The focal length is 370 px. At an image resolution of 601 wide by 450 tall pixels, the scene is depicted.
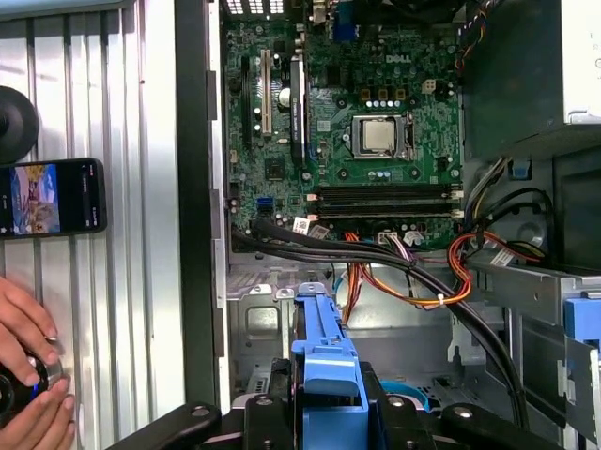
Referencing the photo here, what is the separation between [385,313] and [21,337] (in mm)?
377

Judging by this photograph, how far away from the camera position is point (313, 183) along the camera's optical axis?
15.23 inches

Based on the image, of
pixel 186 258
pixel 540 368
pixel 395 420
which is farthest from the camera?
pixel 540 368

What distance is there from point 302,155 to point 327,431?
24.2 cm

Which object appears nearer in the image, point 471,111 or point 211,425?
point 211,425

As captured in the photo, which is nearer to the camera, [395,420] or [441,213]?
[395,420]

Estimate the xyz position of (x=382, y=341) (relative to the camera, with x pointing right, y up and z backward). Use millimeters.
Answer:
(90, -123, -406)

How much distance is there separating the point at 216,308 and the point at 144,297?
20.3 cm

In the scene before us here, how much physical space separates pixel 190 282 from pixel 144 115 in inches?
9.92

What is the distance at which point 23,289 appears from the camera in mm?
398

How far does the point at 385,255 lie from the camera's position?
326 millimetres

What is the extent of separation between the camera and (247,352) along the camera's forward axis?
1.308ft

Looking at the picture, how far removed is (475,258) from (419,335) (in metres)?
0.105

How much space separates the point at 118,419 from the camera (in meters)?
0.402

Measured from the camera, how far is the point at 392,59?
388mm

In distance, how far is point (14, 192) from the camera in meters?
0.386

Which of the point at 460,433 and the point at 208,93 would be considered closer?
the point at 460,433

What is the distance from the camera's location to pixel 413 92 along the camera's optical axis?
389 mm

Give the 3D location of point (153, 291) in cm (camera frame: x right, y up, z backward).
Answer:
(-16.0, -6.7, -40.1)

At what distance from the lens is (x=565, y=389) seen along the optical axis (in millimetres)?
241

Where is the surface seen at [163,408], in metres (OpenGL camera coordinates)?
(-0.149, -0.195, -0.401)

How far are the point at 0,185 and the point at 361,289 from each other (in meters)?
0.398

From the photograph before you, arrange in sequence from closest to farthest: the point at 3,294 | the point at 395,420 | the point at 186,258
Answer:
the point at 395,420 < the point at 186,258 < the point at 3,294
